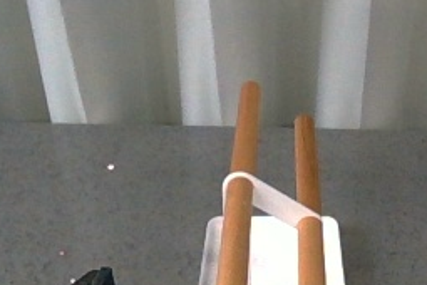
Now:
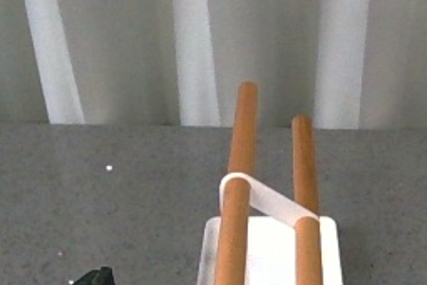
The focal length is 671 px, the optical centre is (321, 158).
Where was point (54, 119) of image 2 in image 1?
[55, 119]
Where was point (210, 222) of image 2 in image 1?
[212, 221]
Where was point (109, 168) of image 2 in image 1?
[111, 167]
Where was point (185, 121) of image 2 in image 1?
[186, 120]
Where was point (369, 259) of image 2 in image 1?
[371, 258]
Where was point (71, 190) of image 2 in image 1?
[72, 189]
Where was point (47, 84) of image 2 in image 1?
[49, 83]
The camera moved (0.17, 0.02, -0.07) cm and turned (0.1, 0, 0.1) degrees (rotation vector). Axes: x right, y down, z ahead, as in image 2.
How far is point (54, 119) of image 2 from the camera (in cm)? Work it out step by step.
In image 1: (55, 119)
Lens distortion: small
Corrected for the turn = (55, 119) rotated by (-0.1, 0, -0.1) degrees = (55, 121)
Parallax in y = 121 − 119 = 2 px, too small to triangulate
Depth ≈ 71.1 cm
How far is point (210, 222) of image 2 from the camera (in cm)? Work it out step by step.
In image 1: (212, 221)
Lens distortion: small
Corrected for the turn = (212, 221) rotated by (-0.1, 0, -0.1) degrees = (212, 222)
Parallax in x = 212 − 210 = 2 px, too small to triangulate
Depth ≈ 56.1 cm
